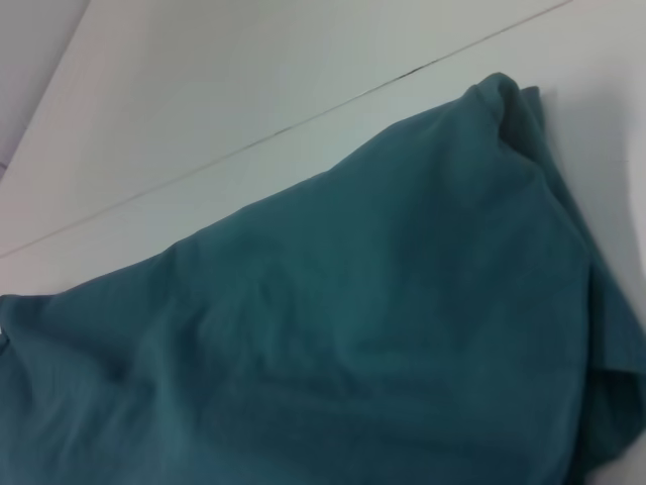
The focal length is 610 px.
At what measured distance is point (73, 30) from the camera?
104.3 centimetres

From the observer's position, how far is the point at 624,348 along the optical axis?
0.22m

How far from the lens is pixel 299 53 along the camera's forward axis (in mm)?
493

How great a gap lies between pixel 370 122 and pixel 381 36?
8.0 cm

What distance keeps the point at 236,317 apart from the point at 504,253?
0.17m

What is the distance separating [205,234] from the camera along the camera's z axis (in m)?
0.43

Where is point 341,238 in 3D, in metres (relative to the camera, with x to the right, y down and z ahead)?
(0.007, -0.004, 0.326)

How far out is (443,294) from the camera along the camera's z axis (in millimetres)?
271

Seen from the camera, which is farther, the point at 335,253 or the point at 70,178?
the point at 70,178

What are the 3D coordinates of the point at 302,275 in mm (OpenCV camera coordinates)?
(-15, 17, 344)

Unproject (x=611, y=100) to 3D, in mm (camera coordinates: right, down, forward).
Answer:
(127, -65, 277)

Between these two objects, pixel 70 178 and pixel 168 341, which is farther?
pixel 70 178

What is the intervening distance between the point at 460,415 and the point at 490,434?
0.01 meters

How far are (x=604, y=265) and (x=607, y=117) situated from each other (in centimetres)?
7.4

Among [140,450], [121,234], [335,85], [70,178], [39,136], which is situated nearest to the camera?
[140,450]

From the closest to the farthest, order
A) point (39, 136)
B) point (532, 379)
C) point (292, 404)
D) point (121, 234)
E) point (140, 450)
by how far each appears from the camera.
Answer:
point (532, 379)
point (292, 404)
point (140, 450)
point (121, 234)
point (39, 136)

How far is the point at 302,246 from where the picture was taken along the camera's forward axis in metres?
0.35

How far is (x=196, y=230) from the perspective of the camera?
18.10 inches

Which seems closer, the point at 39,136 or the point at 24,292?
the point at 24,292

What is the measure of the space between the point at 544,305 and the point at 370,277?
8.6 cm

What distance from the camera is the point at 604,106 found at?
0.28 metres

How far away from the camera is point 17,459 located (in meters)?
0.45
